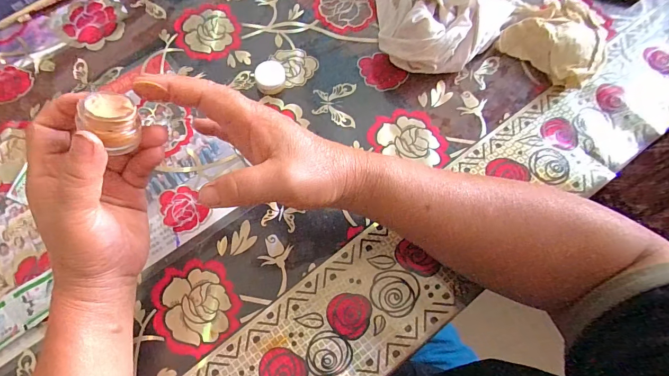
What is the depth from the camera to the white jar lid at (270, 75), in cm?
36.8
